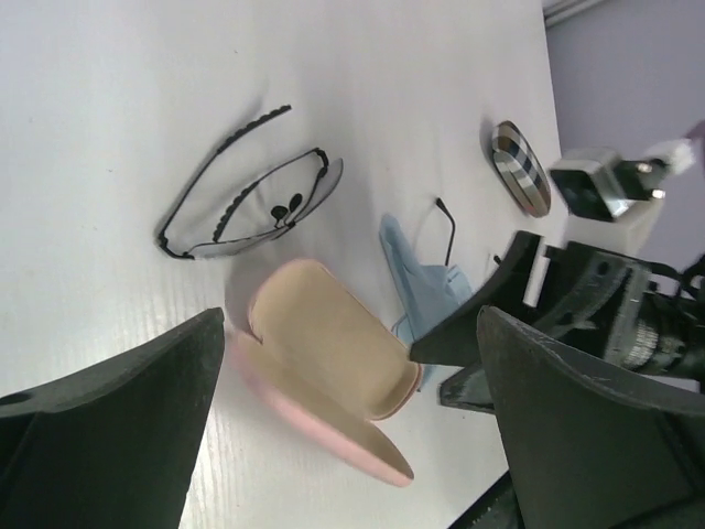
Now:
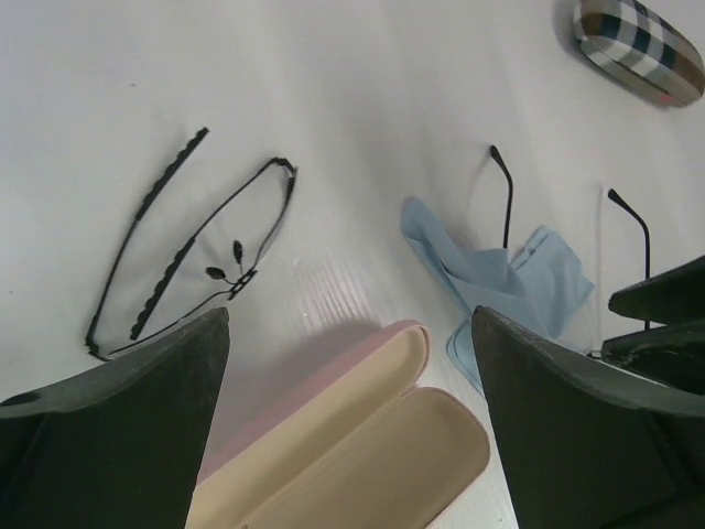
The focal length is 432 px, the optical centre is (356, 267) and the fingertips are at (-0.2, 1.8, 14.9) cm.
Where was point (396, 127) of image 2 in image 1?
[387, 162]
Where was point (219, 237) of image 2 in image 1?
[269, 191]
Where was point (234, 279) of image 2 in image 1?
[279, 225]
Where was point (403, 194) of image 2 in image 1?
[384, 210]
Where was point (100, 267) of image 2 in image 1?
[182, 180]
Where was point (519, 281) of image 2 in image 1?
[452, 291]
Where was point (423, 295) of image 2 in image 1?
[384, 286]
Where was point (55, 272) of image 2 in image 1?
[148, 170]
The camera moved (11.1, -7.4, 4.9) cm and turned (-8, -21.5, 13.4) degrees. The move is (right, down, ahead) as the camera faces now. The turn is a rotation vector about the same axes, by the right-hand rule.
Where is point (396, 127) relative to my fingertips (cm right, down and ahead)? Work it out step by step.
Same point in image 1: (387, 162)
Lens distortion: small
Corrected for the turn = (387, 162) rotated by (8, 21.5, -13.4) degrees = (529, 56)
Parallax in x = 529 − 396 = 133 px
Pixels from centre = 529 − 356 = 173 px
Depth = (focal length × move right − pixels from centre × move ahead) / parallax = (432 × 11.1 − 173 × 4.9) / 133 = (4795.2 − 847.7) / 133 = 3947.5 / 133 = 29.7 cm
Right of the camera = (x − centre x) × depth / focal length = (396 − 356) × 29.7 / 432 = 2.8 cm
Down from the camera = (y − centre y) × depth / focal length = (127 − 267) × 29.7 / 432 = -9.6 cm
From the fingertips = (right, down, depth) − fingertips = (2.8, -9.6, 29.7) − (-0.2, 1.8, 14.9) = (3.0, -11.4, 14.8) cm
Would closing now pinch that exact spot? no
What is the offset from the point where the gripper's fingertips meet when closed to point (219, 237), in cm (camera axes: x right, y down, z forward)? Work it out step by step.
Same point in image 1: (269, 191)
Lens distortion: small
Corrected for the turn = (269, 191) rotated by (8, 21.5, -13.4) degrees = (409, 132)
Parallax in x = 409 − 219 = 190 px
Pixels from centre = 409 − 356 = 53 px
Depth = (focal length × move right − pixels from centre × move ahead) / parallax = (432 × 11.1 − 53 × 4.9) / 190 = (4795.2 − 259.7) / 190 = 4535.5 / 190 = 23.9 cm
Right of the camera = (x − centre x) × depth / focal length = (219 − 356) × 23.9 / 432 = -7.6 cm
Down from the camera = (y − centre y) × depth / focal length = (237 − 267) × 23.9 / 432 = -1.7 cm
From the fingertips = (right, down, depth) − fingertips = (-7.6, -1.7, 23.9) − (-0.2, 1.8, 14.9) = (-7.4, -3.5, 9.0) cm
Would closing now pinch that exact spot? no
